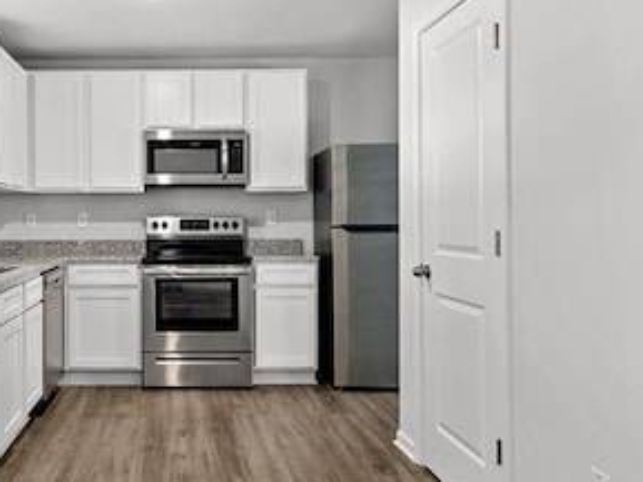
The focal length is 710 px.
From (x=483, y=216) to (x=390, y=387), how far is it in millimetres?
2495

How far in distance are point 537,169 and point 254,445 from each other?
6.94 feet

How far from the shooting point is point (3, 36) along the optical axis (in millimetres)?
4568

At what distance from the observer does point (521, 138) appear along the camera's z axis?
2.58 meters

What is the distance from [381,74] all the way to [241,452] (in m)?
3.39

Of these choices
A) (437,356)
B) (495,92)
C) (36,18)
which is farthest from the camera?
(36,18)

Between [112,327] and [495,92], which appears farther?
[112,327]

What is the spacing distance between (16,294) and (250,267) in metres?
1.90

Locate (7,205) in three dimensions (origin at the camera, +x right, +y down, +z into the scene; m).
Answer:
(-2.48, -0.27, 5.30)

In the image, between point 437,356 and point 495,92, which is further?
point 437,356

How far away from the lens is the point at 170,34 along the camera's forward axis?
478 centimetres

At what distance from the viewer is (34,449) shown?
3502 millimetres

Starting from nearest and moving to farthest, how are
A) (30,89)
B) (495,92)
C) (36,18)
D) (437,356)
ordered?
(495,92), (437,356), (36,18), (30,89)

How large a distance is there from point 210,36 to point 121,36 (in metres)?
0.63

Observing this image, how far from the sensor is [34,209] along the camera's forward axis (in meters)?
5.36

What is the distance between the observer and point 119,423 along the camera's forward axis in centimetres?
408

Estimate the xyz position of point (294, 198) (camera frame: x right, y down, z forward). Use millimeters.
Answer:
(-229, -343, 5760)

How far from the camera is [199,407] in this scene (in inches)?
178

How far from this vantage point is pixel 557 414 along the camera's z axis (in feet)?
8.02

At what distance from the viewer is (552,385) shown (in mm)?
2462

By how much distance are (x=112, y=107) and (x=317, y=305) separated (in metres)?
2.09

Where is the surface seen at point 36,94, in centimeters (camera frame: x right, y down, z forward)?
(-212, -110, 499)
